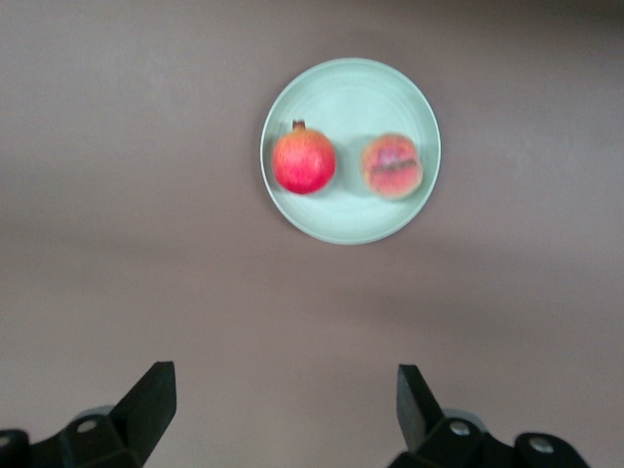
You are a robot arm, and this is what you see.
At what distance from the camera does the green plate @ [354, 99] appear? (in millimeters) Number only. 477
Estimate the camera's range to the red-yellow pomegranate @ [304, 155]. (in millimeters) Number only. 419
Tell me if the red-yellow pomegranate @ [304, 155] would slide into a 31mm opening without touching the sides. nope
How much is the width of the green plate @ [354, 99]? (in millimeters) Number only. 228
